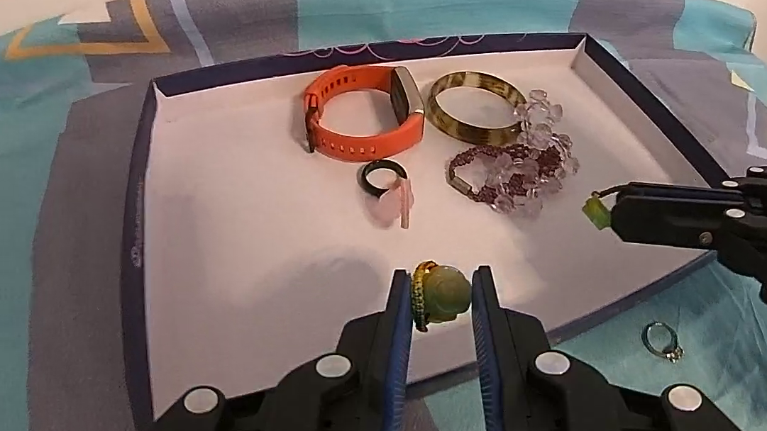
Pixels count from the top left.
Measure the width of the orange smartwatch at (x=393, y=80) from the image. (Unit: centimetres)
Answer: 6.0 cm
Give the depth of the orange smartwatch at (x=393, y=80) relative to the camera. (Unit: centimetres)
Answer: The depth is 23.8 cm.
